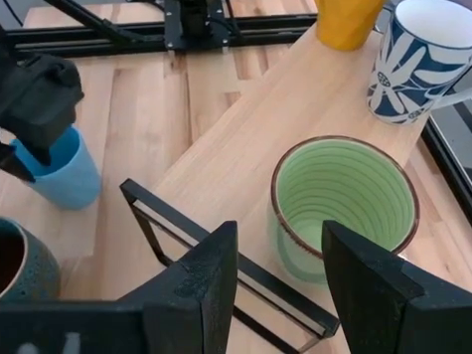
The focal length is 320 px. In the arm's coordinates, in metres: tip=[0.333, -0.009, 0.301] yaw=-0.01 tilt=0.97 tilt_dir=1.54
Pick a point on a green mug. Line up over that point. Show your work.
Green mug: at (341, 211)
Where the gripper would land: (251, 353)
Offset right in the image ≈ 0.063 m
Offset up in the image ≈ 0.077 m
Image right, in the arm's axes = (cos(yaw), sin(yaw)) = (cos(-0.01), sin(-0.01)) = (1.000, -0.010)
Image up, in the arm's axes = (-sin(yaw), cos(yaw)) = (0.010, 1.000)
Move = offset right × image right + offset up × image up = 0.063 × (1.000, -0.010) + 0.077 × (0.010, 1.000) = (0.064, 0.076) m
New position = tip + move = (0.333, -0.009) + (0.064, 0.076) = (0.397, 0.067) m
Distance to move = √(0.064² + 0.076²) = 0.099 m
Lined up before moving (within 0.02 m)? 0.099 ≥ 0.02, so no
